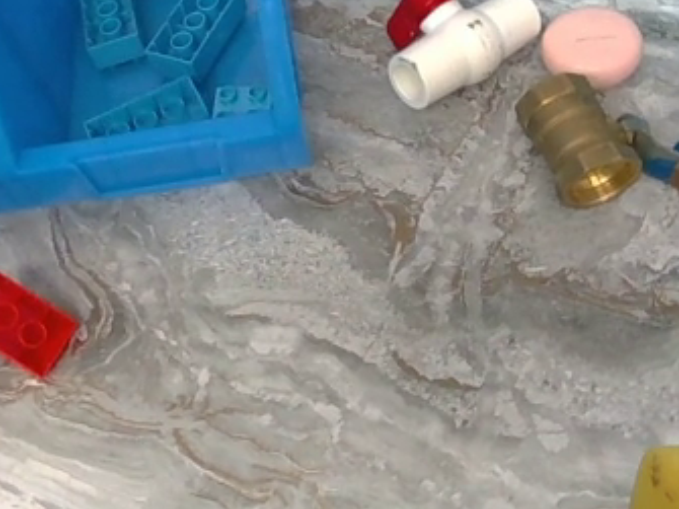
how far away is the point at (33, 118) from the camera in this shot 39.0 cm
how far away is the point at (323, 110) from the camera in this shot 43.7 cm
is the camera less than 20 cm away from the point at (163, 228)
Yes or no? No
